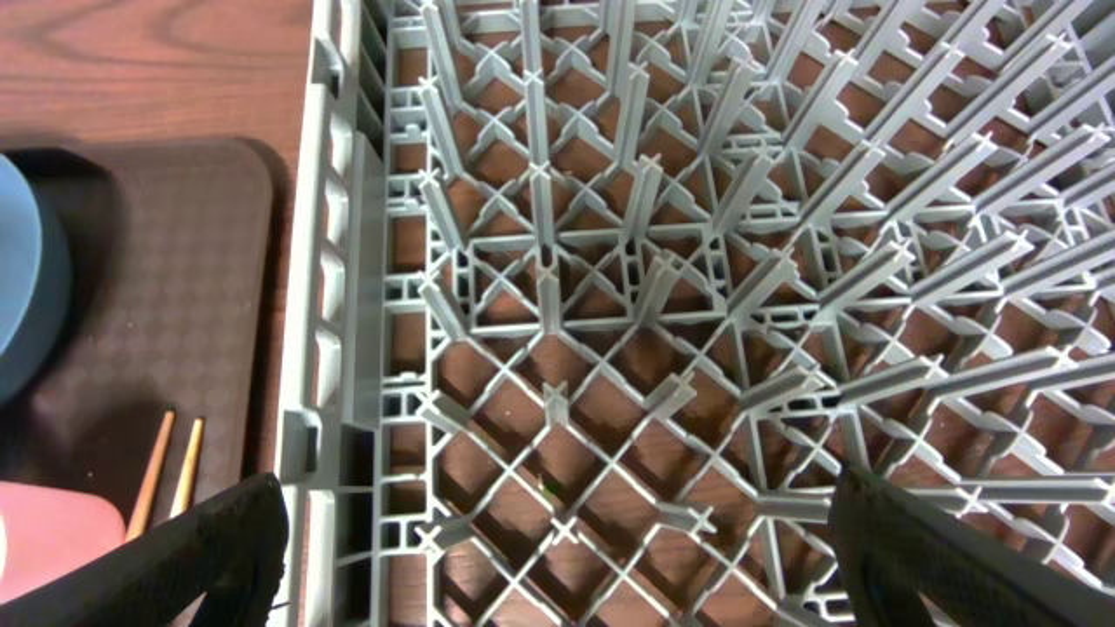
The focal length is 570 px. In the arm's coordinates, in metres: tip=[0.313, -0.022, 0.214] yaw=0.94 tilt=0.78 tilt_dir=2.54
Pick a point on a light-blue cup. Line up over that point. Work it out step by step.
Light-blue cup: at (37, 272)
Spot straight below the gripper: (563, 515)
Error right in the image ≈ -0.286 m
Error up in the image ≈ 0.119 m
Image right, in the arm's axes = (cos(yaw), sin(yaw)) = (cos(0.94), sin(0.94)) = (0.590, 0.808)
Image up, in the arm's axes = (-sin(yaw), cos(yaw)) = (-0.808, 0.590)
Move = error right × image right + error up × image up = -0.286 × (0.590, 0.808) + 0.119 × (-0.808, 0.590) = (-0.265, -0.161) m
Goal = tip + move = (0.313, -0.022) + (-0.265, -0.161) = (0.048, -0.183) m
Length of the move = √((-0.265)² + (-0.161)²) = 0.310 m
Already lined up (within 0.02 m)? 0.310 ≥ 0.02, so no
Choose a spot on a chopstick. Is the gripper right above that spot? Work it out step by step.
Chopstick: at (141, 511)
Spot straight below the gripper: (563, 515)
Error right in the image ≈ -0.230 m
Error up in the image ≈ -0.002 m
Image right, in the arm's axes = (cos(yaw), sin(yaw)) = (cos(0.94), sin(0.94)) = (0.590, 0.808)
Image up, in the arm's axes = (-sin(yaw), cos(yaw)) = (-0.808, 0.590)
Move = error right × image right + error up × image up = -0.230 × (0.590, 0.808) + (-0.002) × (-0.808, 0.590) = (-0.134, -0.187) m
Goal = tip + move = (0.313, -0.022) + (-0.134, -0.187) = (0.179, -0.209) m
Length of the move = √((-0.134)² + (-0.187)²) = 0.230 m
Lined up (within 0.02 m)? 0.230 ≥ 0.02, so no
